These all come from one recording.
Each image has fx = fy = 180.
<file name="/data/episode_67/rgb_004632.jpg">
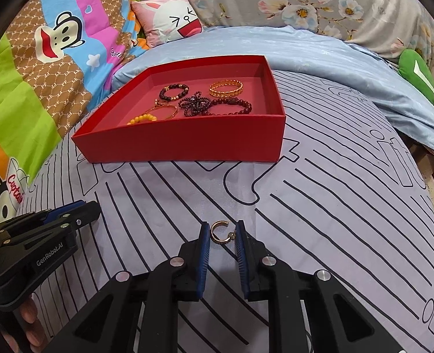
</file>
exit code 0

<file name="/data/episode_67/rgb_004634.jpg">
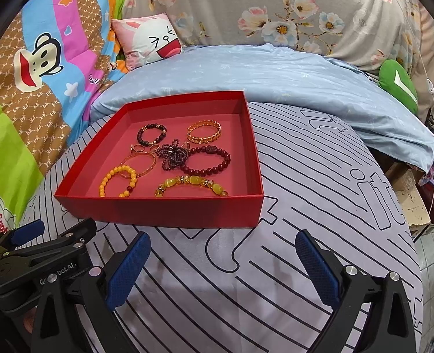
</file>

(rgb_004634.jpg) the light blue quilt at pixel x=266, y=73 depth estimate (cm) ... 43.9
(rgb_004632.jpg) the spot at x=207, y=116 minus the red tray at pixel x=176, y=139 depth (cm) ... -2.2
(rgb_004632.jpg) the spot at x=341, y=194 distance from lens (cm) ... 12.8
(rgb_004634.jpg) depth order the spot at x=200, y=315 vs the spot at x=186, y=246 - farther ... spot at x=186, y=246
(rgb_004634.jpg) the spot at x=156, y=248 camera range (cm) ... 15.9
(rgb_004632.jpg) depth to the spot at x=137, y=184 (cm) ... 16.8
